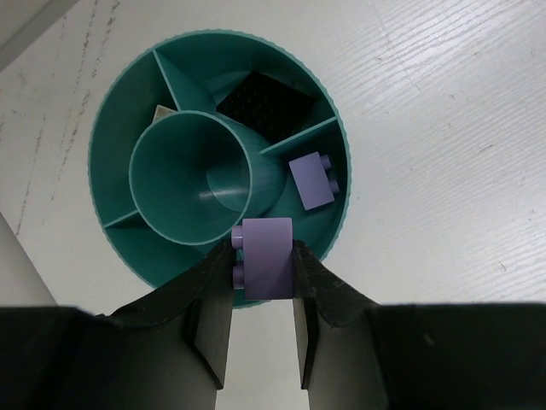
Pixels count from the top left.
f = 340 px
To centre the teal bowl at pixel <177, 178> by extending the frame, which side should I extend, right or left?
=> left
Suppose the robot wants the teal bowl at pixel <177, 178> to leave its view as fast as possible. Should it rotate the camera right or left?
=> right
